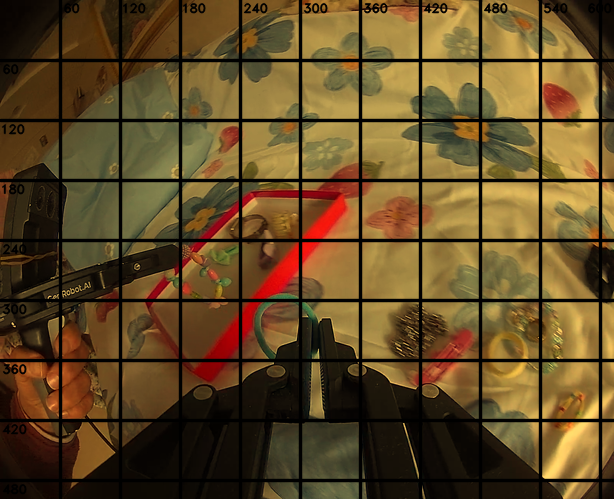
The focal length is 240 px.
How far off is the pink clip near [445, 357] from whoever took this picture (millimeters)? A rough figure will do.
The depth is 141 mm.
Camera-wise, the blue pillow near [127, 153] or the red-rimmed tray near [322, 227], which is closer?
The nearer one is the red-rimmed tray.
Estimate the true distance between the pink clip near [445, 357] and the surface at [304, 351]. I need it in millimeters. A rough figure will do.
Close to 118 mm.
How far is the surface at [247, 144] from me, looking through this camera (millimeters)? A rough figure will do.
Somewhere near 595 mm.
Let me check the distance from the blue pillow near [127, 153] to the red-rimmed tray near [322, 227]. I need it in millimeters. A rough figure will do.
About 816 mm apart.
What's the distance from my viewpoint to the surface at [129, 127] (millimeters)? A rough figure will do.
It's roughly 570 mm from the lens.
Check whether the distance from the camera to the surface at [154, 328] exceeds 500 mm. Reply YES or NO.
NO
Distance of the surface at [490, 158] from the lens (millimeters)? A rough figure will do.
Depth: 280 mm.
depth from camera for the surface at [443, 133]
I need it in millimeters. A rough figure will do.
Roughly 356 mm from the viewpoint.
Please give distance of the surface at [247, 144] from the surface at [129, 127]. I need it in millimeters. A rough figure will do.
It's about 525 mm.
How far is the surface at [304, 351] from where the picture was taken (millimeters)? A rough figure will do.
89 mm or so.
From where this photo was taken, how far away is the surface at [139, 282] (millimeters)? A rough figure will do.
I'd estimate 398 mm.
